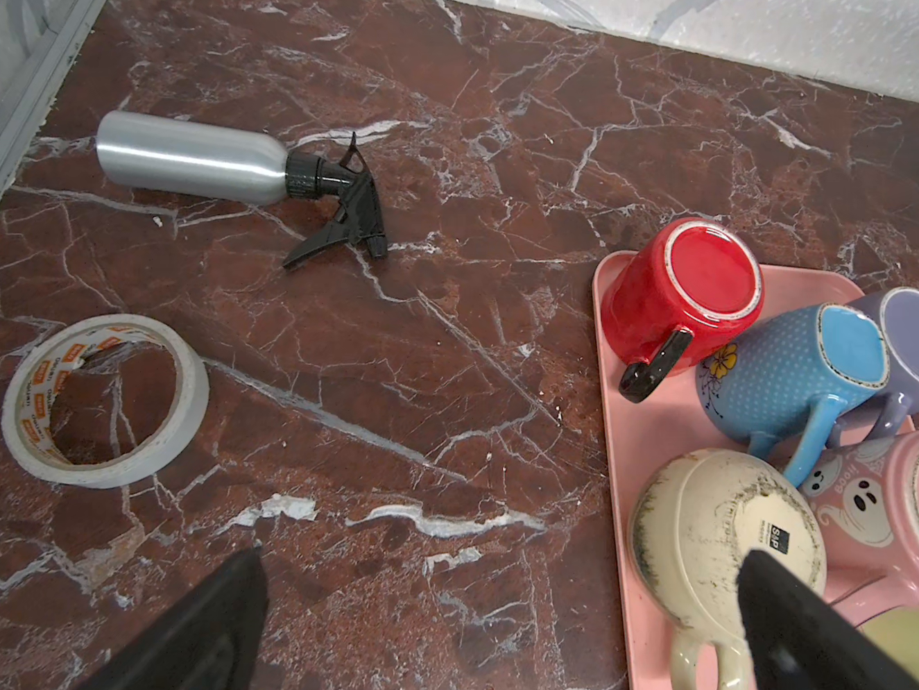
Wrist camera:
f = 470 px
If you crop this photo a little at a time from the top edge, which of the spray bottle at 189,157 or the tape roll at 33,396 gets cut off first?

the spray bottle

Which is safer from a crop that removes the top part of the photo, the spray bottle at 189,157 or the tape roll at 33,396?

the tape roll

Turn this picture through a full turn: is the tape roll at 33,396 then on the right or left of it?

left

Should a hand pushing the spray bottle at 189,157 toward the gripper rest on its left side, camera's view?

yes

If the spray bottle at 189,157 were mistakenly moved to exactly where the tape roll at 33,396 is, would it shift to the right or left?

left

